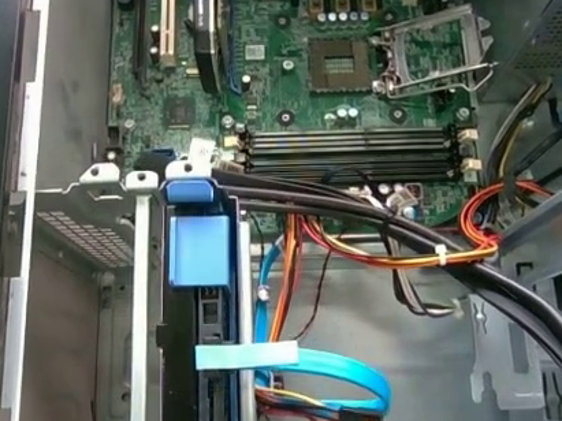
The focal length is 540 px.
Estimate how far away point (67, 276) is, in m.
0.295
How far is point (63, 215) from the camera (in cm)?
23.5
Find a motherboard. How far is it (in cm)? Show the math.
Location: (275, 52)
Endpoints: (110, 57), (476, 79)
Apparent size = √((476 - 110)² + (79 - 57)²) = 367 px
Actual size ≈ 24.8 cm
Distance from the camera = focal length × actual size / apparent size = 540 × 24.8 / 367 = 36.5 cm
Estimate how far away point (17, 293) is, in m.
0.188
